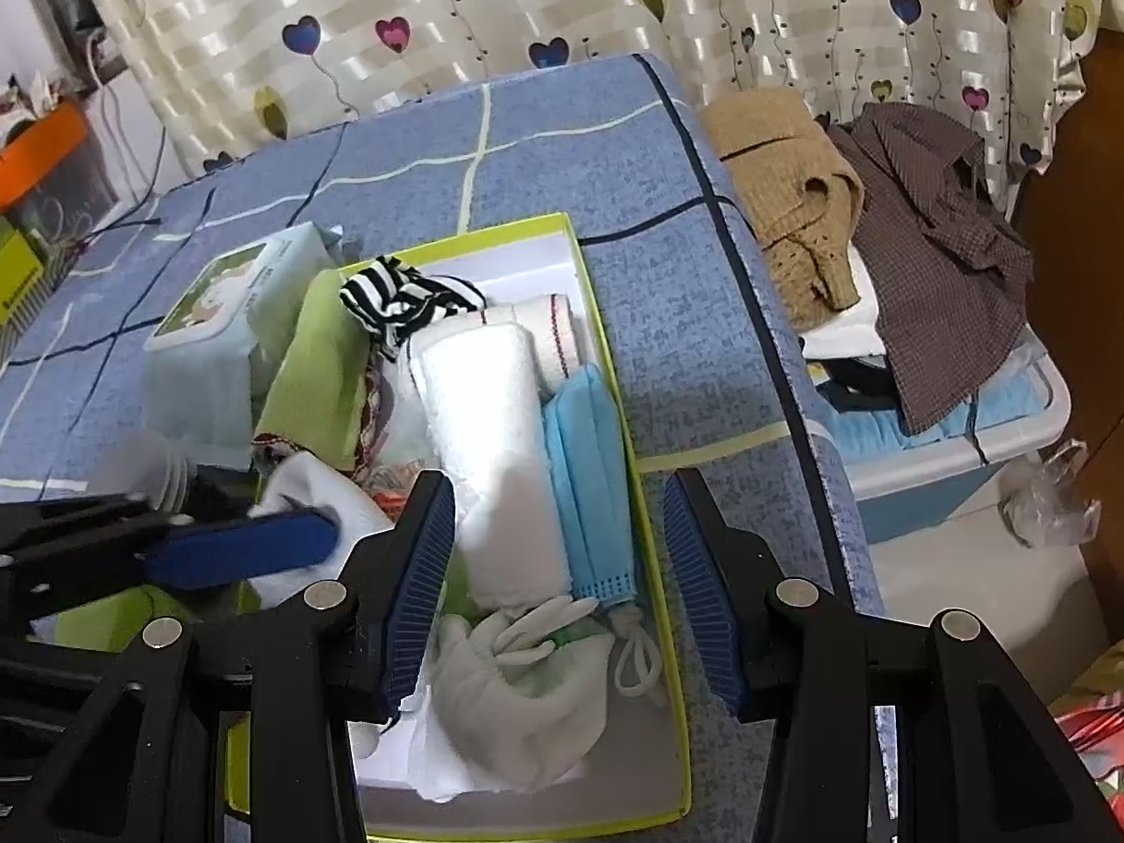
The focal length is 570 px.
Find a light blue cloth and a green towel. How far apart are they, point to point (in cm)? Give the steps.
Light blue cloth: pixel (580, 420), depth ≈ 19.4 cm
Green towel: pixel (318, 395), depth ≈ 22.2 cm
Gap in the image plane ≈ 10.8 cm
Depth gap = 22.2 - 19.4 = 2.8 cm
Straight-line distance = √(gap in the image plane² + depth gap²) = √(10.8² + 2.8²) = 11.2 cm
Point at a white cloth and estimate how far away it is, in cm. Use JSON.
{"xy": [477, 379], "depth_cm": 20.0}
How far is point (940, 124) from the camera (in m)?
0.633
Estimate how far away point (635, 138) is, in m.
0.400
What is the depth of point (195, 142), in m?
0.604
